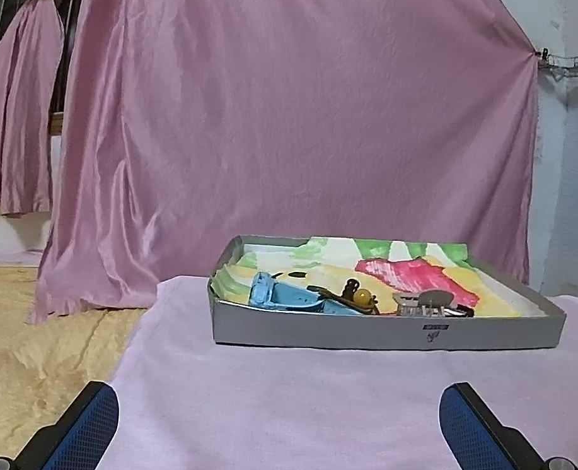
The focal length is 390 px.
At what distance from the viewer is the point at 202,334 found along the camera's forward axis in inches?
12.20

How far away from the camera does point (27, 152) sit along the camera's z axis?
1.181 meters

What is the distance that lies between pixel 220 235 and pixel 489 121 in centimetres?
97.0

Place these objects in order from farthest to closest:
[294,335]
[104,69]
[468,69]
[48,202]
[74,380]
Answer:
[48,202], [468,69], [104,69], [74,380], [294,335]

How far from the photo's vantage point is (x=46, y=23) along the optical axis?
1.134m

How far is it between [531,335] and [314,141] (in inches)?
36.11

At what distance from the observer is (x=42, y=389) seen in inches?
21.58

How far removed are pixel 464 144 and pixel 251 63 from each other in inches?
28.64

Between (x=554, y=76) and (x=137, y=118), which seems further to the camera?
(x=554, y=76)

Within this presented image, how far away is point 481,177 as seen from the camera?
3.839 feet

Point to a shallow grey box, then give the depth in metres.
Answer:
(387, 331), 0.298 metres

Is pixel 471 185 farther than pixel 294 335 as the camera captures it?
Yes

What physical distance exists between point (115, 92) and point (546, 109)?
1559mm

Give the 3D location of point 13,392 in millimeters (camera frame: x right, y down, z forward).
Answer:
(-497, 268, 524)

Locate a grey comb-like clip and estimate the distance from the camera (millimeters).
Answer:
[431,304], 318 millimeters

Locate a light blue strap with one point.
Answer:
(286, 299)

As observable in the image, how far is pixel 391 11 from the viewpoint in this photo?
1.086 metres

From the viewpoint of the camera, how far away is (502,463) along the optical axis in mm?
64

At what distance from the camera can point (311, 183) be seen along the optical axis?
3.763ft

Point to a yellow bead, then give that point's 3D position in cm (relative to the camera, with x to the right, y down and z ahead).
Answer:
(358, 298), at (6.6, 5.9, 35.9)

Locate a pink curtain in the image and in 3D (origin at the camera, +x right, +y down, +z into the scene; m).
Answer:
(286,88), at (-0.006, -0.440, 1.107)

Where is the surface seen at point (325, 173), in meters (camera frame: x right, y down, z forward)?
(0.109, -0.183, 1.149)
